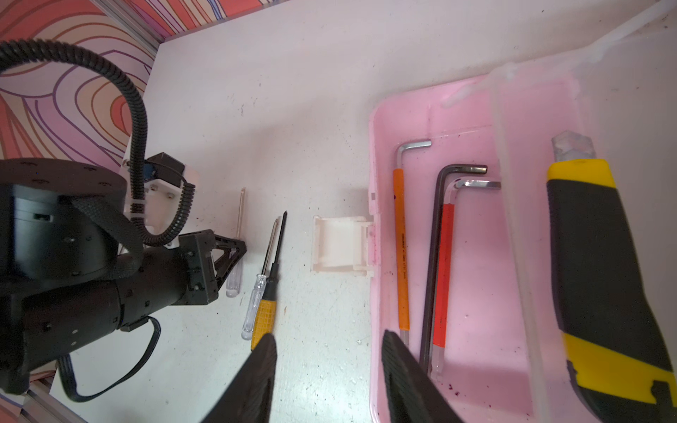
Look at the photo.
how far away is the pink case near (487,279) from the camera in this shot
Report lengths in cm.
The pink case near (487,279) sits about 22.5 centimeters away.
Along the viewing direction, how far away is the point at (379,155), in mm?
Depth: 233 millimeters.
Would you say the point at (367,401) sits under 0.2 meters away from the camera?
nope
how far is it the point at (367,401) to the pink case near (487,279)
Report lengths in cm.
Roughly 16.3 centimeters.
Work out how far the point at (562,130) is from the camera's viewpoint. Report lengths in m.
It's about 0.165 meters away.
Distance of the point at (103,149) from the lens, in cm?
It's roughly 53.3 centimeters from the lens.
